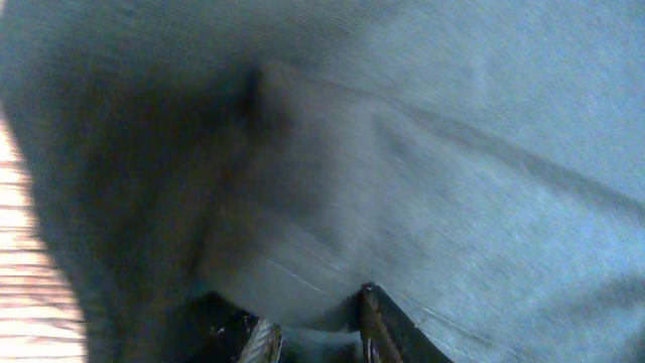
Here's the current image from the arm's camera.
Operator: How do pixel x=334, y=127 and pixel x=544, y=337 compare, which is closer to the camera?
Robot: pixel x=334, y=127
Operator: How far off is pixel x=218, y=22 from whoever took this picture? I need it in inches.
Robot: 3.2
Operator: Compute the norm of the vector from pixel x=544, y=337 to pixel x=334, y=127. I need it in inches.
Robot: 4.4
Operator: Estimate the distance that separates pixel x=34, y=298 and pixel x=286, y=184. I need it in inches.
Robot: 2.8
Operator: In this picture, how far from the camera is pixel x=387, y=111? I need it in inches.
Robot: 3.7
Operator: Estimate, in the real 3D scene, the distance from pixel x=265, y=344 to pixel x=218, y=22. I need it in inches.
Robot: 3.2
